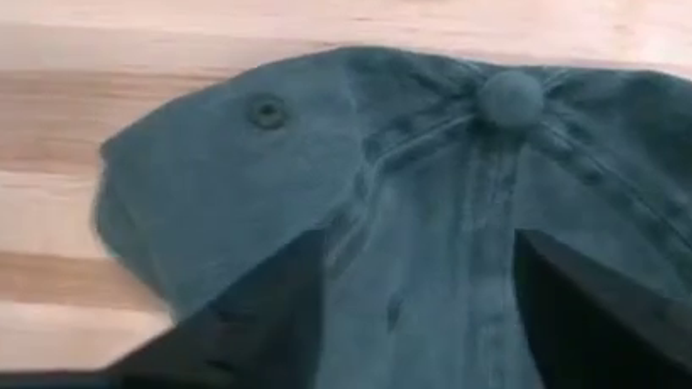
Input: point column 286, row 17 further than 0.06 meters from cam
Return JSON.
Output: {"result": true}
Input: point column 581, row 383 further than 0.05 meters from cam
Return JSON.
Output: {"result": true}
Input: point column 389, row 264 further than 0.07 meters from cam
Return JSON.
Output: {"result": true}
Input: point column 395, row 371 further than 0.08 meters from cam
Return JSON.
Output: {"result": true}
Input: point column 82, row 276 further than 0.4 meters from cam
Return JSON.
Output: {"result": false}
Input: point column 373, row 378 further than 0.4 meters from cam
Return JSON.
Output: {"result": false}
